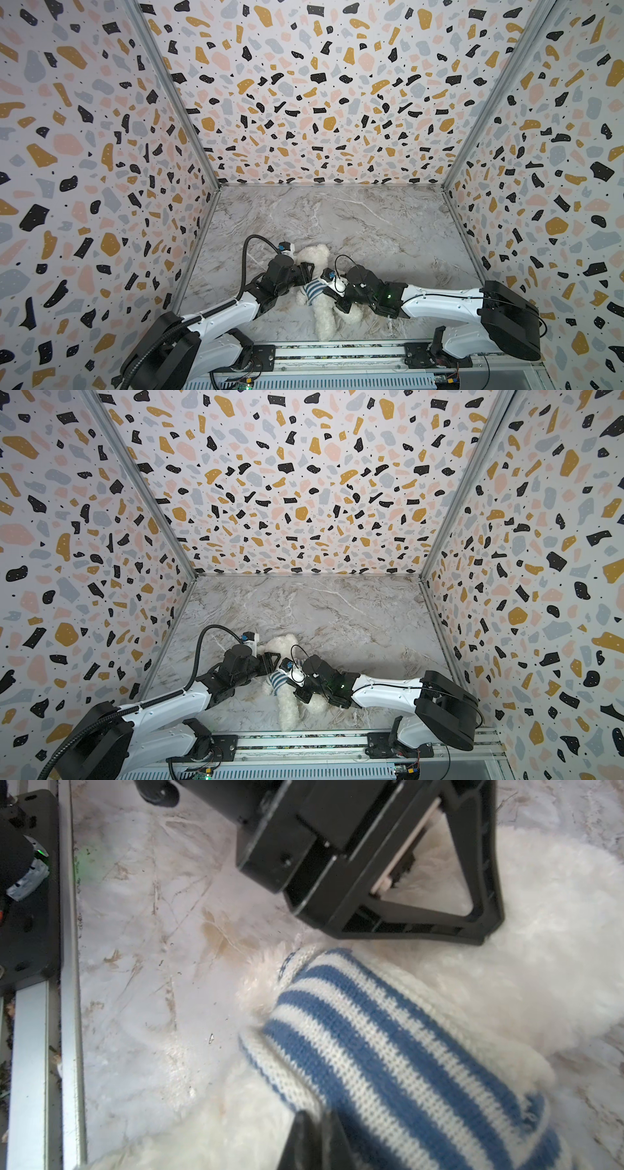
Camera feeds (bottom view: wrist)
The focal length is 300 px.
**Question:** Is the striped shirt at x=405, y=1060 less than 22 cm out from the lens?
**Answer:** yes

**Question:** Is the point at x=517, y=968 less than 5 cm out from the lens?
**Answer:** no

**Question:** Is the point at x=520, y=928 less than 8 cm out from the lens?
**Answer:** no

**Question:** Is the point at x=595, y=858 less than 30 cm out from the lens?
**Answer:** yes

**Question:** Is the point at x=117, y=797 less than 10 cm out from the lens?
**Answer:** no

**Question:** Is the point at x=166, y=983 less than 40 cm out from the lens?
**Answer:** yes

